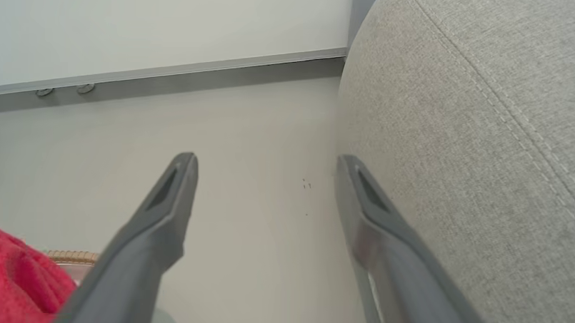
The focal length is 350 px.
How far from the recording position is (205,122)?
0.645 m

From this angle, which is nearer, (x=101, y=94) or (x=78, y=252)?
(x=78, y=252)

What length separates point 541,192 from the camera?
17.3 cm

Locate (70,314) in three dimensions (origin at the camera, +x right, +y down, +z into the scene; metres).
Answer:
(-0.038, 0.027, 0.060)

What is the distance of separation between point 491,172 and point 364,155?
13.3 centimetres

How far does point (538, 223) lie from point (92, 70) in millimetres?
683

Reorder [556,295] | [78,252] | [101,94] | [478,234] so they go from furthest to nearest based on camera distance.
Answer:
1. [101,94]
2. [78,252]
3. [478,234]
4. [556,295]

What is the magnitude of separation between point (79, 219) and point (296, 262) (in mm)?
338

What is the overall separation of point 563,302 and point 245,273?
37.0 cm

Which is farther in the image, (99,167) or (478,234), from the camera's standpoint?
(99,167)

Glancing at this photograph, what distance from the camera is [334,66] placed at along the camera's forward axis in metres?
0.733

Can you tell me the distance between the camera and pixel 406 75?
264 millimetres

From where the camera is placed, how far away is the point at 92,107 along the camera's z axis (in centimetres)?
67.7

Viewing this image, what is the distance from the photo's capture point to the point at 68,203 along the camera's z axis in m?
0.539

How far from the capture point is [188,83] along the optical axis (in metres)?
0.715

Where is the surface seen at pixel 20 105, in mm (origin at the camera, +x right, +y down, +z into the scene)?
(-570, -119, 683)

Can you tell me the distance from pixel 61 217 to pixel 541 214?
0.591m

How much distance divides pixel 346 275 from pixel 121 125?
0.479m

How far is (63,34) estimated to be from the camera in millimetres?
551

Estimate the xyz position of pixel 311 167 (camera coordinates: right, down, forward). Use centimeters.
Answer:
(3.9, 1.0, 57.7)

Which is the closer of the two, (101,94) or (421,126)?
(421,126)

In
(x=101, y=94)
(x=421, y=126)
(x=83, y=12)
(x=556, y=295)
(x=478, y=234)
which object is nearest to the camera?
(x=556, y=295)

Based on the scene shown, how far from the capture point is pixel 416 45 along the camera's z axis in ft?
0.863
